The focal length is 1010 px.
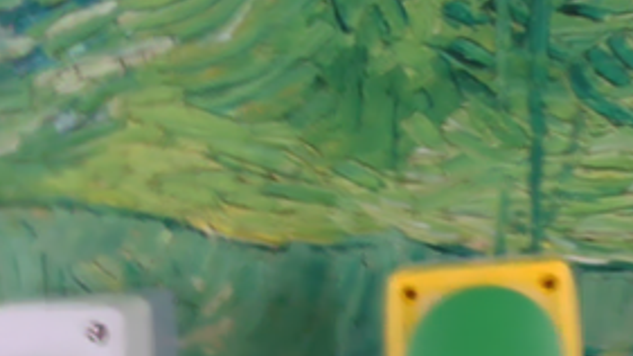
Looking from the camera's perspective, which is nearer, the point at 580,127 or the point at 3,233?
the point at 580,127

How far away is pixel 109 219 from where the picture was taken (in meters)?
0.476

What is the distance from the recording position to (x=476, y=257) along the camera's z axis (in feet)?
1.481

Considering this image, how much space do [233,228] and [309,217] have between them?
34 mm

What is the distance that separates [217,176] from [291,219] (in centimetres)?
3.8

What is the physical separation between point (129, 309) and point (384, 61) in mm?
151

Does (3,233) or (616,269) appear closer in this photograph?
(616,269)

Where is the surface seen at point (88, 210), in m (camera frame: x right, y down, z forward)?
(-0.100, 0.015, 0.477)

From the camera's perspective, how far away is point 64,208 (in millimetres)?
479

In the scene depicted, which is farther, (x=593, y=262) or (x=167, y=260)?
(x=167, y=260)

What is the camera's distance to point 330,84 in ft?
1.512

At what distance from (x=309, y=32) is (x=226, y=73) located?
0.135 ft

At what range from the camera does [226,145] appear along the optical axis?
1.536 feet

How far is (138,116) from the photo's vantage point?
1.554 ft

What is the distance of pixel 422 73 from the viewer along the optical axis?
0.455 meters

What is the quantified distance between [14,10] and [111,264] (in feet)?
0.394

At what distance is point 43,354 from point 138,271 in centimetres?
7.6

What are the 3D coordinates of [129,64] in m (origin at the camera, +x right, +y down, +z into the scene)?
(-0.081, -0.050, 0.474)

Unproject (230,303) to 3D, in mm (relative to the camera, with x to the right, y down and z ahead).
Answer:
(-38, 56, 468)

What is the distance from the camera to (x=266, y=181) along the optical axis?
0.466 metres

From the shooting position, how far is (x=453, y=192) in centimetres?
45.3
